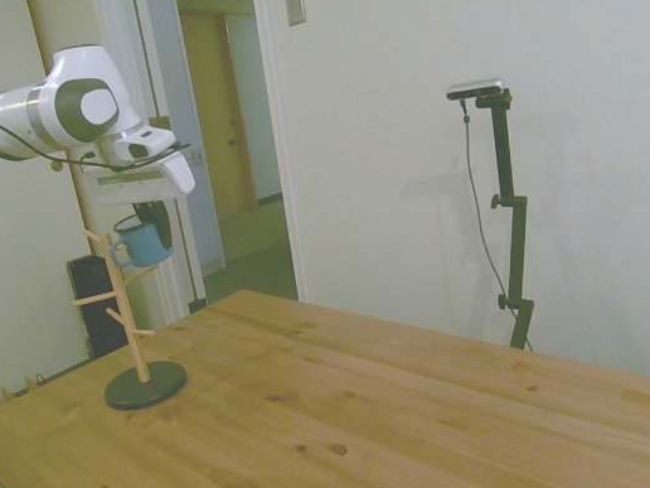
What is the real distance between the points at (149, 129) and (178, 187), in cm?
10.6
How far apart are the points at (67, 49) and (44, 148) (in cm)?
14.5
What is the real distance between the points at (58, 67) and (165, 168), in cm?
19.8
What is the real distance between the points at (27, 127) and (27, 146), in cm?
3.5
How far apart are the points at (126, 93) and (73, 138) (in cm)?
13.5
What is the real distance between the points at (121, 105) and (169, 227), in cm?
22.6
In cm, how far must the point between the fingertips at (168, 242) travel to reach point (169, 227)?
3.0
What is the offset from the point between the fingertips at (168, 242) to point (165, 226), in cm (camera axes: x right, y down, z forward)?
0.2, -2.9, -2.2
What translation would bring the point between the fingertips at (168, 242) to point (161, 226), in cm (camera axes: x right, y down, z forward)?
-0.1, -2.9, -3.2
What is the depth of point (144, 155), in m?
0.767
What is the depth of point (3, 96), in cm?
69.0
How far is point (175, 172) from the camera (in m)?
0.781
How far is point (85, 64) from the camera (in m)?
0.710
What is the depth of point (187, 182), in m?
0.800
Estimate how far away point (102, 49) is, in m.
0.746
